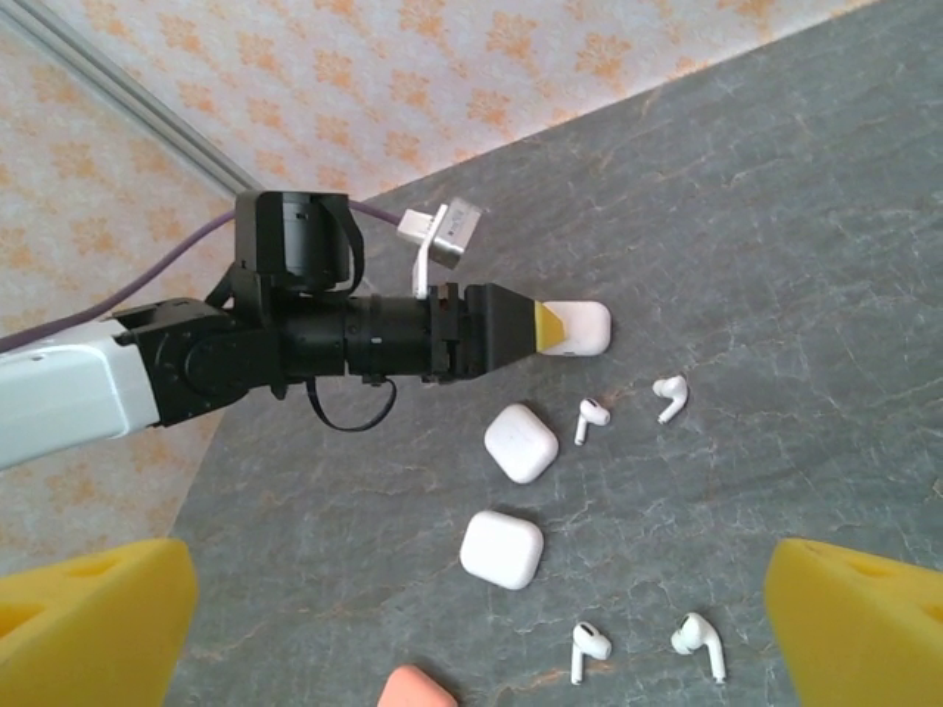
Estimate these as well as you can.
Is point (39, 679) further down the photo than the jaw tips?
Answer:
Yes.
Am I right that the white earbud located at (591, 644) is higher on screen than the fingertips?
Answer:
No.
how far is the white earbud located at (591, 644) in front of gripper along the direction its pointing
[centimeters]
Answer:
About 15.0 centimetres, forward only.
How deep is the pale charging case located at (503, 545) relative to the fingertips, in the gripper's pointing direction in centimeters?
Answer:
About 21.7 centimetres, forward only.
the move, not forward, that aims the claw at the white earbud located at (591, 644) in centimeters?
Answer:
That's 6.4 centimetres to the right and 22.1 centimetres down.
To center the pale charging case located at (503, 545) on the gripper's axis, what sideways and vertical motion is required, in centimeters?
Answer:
To center the pale charging case located at (503, 545) on the tool axis, the gripper moves 1.7 centimetres to the right and 21.2 centimetres down.
